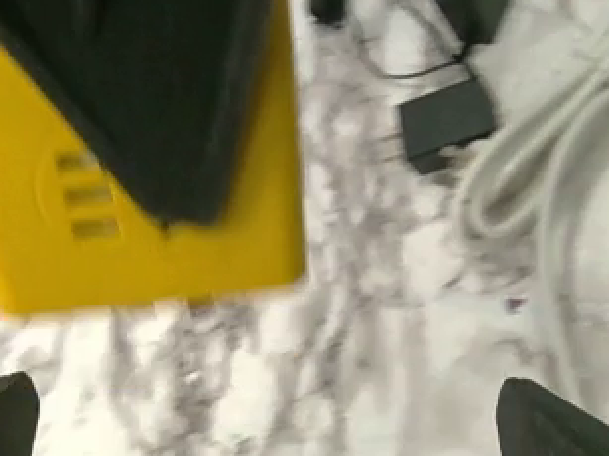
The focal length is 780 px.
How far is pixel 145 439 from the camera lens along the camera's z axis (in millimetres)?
470

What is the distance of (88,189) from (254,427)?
0.341 meters

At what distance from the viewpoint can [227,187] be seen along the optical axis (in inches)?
4.63

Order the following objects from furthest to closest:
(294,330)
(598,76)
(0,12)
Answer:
(294,330)
(598,76)
(0,12)

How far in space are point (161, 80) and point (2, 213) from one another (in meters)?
0.035

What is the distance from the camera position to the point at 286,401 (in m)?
0.431

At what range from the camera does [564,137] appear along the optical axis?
1.234 ft

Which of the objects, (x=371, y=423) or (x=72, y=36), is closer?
(x=72, y=36)

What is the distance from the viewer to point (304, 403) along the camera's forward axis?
1.397 ft

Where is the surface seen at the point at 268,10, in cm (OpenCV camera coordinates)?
(-0.5, -2.7, 10.1)

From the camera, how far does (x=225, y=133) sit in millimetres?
111

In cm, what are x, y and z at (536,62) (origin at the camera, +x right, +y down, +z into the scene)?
(12.4, -8.8, 42.5)

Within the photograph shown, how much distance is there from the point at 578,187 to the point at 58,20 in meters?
0.337

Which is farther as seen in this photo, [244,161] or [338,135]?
[338,135]

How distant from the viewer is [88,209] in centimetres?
11.9

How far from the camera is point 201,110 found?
0.357 ft

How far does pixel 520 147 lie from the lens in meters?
0.376

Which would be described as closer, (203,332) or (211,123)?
(211,123)

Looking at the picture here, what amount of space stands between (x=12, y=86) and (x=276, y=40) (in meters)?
0.037

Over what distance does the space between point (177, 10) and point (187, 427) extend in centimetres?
39.0

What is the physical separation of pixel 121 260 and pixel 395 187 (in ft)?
1.080

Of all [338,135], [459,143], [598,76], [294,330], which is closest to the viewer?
[598,76]

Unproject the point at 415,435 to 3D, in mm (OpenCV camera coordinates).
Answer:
(57, 106, 390)
